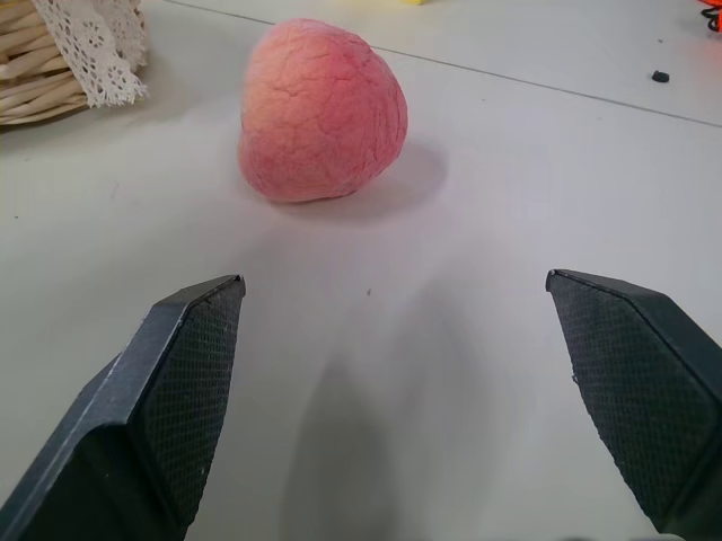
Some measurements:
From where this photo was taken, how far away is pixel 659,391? 66 mm
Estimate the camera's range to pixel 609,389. 79 mm
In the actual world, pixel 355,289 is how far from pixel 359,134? 54 mm
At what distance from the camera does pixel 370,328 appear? 142 mm
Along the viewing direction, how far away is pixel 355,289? 153 mm
